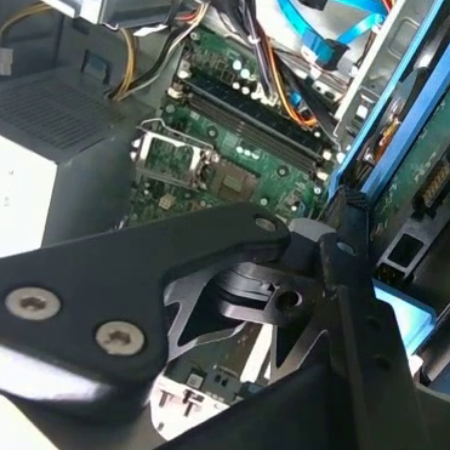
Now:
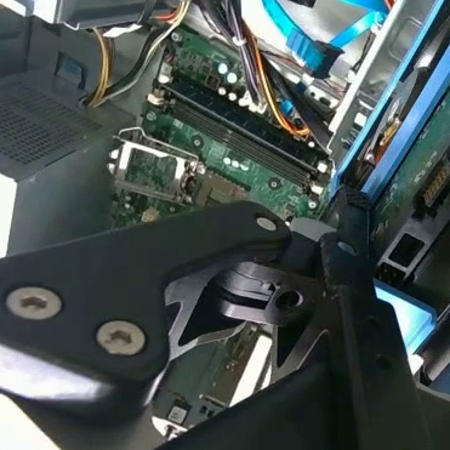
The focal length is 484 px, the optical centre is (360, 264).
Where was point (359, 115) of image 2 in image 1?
[361, 108]
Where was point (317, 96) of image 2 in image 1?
[322, 90]
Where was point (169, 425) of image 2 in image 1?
[187, 389]
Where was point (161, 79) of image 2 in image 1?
[181, 74]
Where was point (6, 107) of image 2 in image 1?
[42, 99]
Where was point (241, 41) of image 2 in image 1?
[256, 40]
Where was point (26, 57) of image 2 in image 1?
[55, 54]
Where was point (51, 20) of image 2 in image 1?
[95, 21]
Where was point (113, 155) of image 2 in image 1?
[135, 144]
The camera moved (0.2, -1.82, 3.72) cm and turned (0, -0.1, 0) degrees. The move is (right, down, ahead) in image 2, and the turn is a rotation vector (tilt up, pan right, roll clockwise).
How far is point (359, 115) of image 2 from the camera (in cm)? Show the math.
Match in image 1: (361, 108)
Lens distortion: small
Without the rotation = (361, 108) rotated by (0, 0.1, 0) degrees = (362, 108)
Disparity in y = 108 - 115 = -7 px, too small to triangulate
Depth by eye ≈ 26.8 cm
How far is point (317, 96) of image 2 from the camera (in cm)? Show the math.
Match in image 1: (322, 90)
Lens distortion: small
Without the rotation = (322, 90) rotated by (0, 0.1, 0) degrees = (323, 90)
Disparity in x = 323 - 317 = 6 px, too small to triangulate
Depth by eye ≈ 34.7 cm
